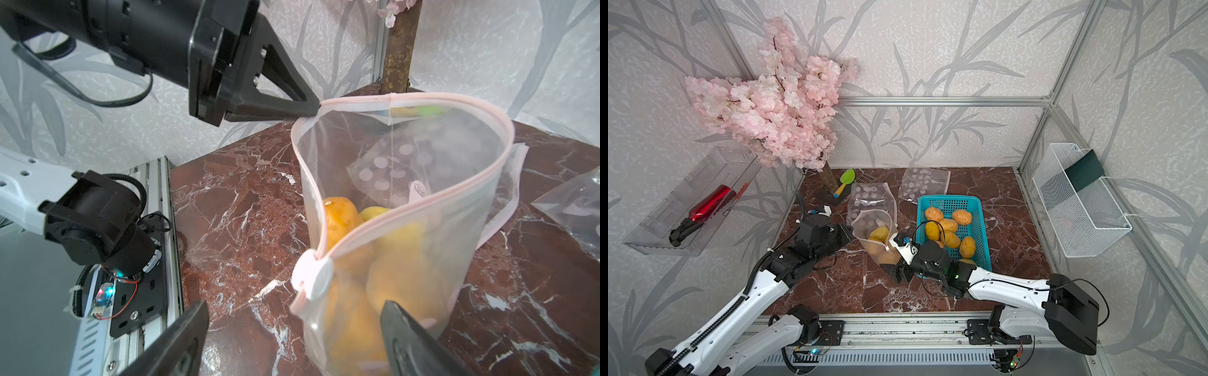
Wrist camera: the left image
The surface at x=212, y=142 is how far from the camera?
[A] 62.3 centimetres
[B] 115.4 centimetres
[A] 62.3 centimetres
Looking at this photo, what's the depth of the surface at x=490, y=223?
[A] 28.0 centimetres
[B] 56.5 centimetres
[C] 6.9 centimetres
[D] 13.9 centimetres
[A] 28.0 centimetres
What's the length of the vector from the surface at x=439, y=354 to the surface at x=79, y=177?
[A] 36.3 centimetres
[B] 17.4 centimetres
[A] 36.3 centimetres
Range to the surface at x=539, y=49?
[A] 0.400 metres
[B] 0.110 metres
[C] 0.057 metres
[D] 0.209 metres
[A] 0.400 metres
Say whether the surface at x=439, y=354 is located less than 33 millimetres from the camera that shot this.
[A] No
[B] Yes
[A] No
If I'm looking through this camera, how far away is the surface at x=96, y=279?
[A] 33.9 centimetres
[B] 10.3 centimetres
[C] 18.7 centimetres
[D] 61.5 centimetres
[A] 33.9 centimetres
